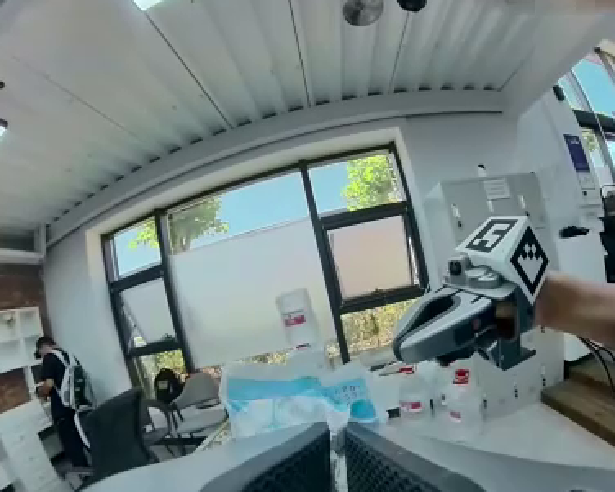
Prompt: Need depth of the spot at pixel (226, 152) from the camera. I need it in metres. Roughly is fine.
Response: 2.7 m

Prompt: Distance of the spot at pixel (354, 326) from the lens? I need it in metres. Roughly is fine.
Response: 2.7 m

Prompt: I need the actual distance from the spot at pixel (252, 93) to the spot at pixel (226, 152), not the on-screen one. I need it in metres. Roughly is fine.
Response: 0.7 m

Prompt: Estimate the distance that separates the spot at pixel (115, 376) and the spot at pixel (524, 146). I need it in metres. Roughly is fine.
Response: 6.0 m

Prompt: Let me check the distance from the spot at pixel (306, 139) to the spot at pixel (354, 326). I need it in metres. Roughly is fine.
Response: 2.1 m

